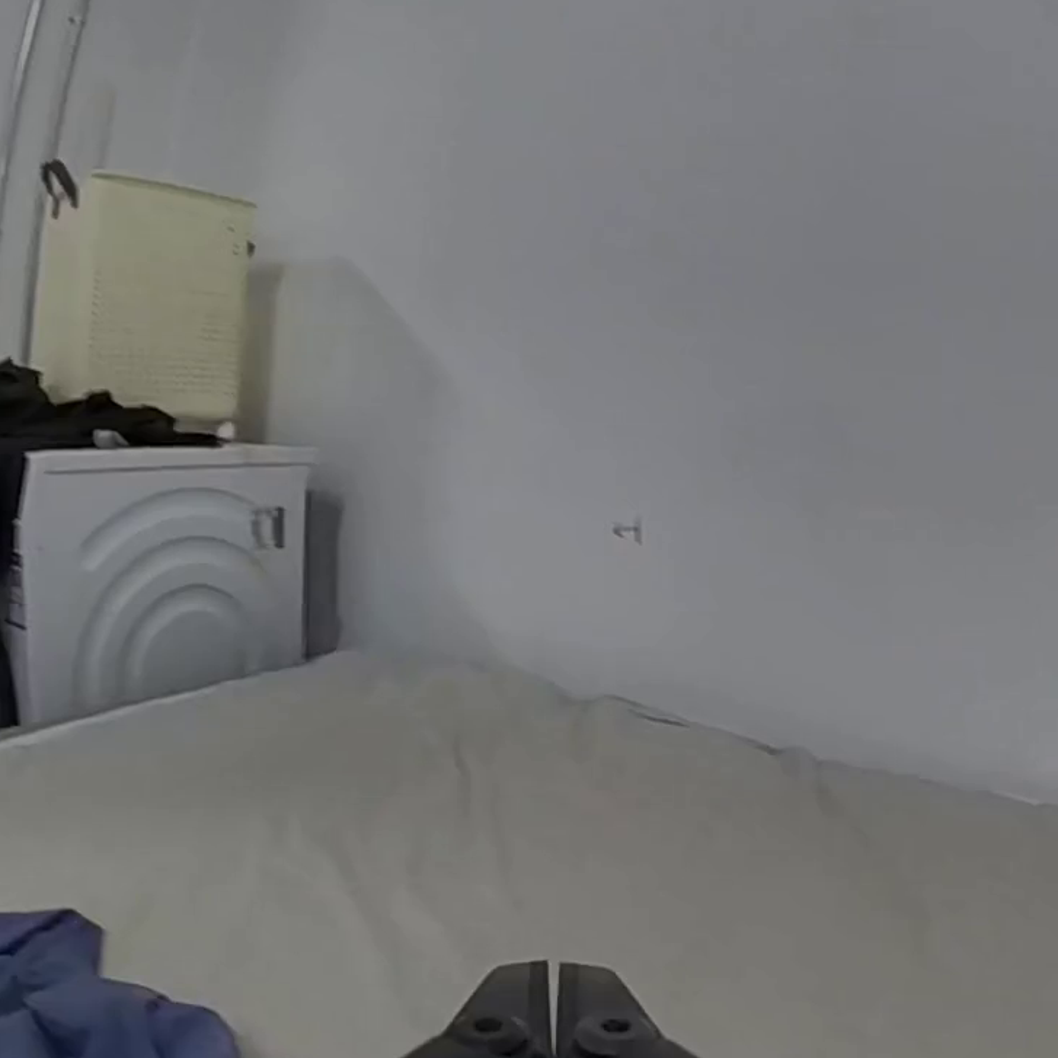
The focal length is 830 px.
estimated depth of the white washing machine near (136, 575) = 114.9 cm
